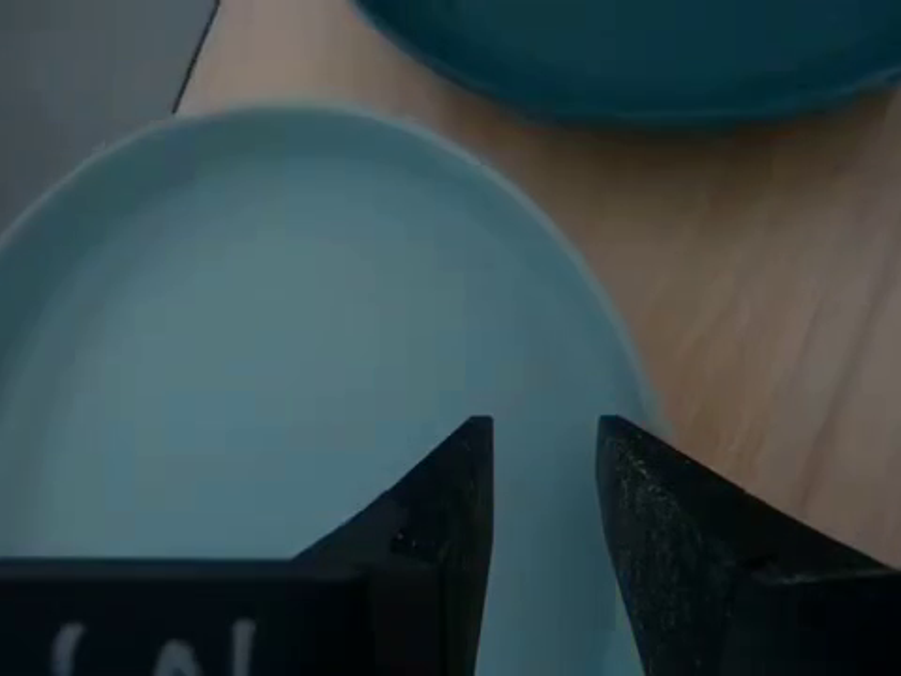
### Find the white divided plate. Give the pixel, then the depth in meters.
Not in this picture

